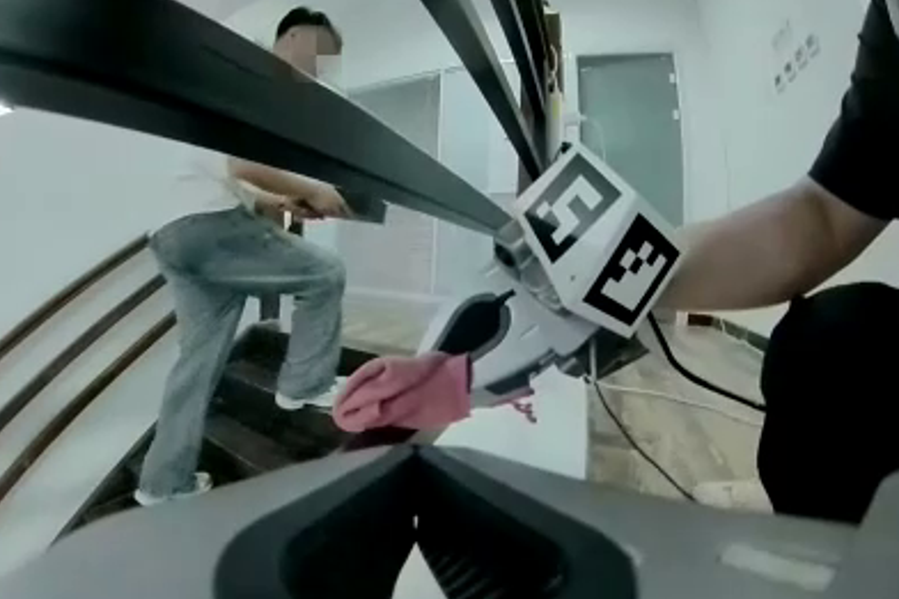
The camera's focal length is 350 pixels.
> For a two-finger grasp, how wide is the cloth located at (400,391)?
I'd put it at 4.6 centimeters.
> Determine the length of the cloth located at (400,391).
8.4 centimeters, roughly.
